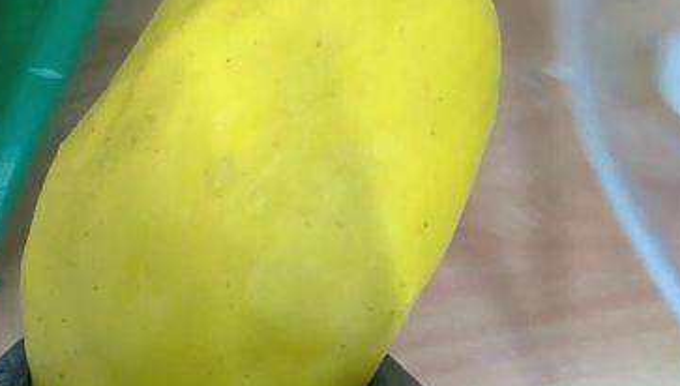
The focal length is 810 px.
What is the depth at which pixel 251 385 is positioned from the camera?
0.107 meters

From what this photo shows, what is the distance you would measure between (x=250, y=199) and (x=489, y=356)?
0.215 meters

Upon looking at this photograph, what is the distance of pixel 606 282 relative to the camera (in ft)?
0.994

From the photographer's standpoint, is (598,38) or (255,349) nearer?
(255,349)

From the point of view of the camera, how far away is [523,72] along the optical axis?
0.300 meters

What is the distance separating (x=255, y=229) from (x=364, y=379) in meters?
0.033

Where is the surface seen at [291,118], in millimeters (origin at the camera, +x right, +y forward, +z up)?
(-7, 107, 9)

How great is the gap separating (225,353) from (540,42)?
0.737ft

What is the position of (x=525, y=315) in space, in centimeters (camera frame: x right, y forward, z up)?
(6.5, 30.1, -4.5)

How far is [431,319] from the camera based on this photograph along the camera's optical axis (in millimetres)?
298

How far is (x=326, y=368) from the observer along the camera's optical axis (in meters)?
0.112

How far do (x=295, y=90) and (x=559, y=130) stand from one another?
0.688 feet

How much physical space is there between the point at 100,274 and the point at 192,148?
21 mm

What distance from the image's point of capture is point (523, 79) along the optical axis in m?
0.300

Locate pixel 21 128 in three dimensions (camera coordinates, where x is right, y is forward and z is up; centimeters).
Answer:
(-9.1, 22.4, 1.9)

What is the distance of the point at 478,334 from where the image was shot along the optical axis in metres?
0.299

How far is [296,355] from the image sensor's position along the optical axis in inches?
4.27

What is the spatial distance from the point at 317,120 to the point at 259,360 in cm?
3.3

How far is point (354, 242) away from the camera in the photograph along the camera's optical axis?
0.110 meters

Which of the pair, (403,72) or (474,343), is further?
(474,343)

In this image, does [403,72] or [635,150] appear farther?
[635,150]
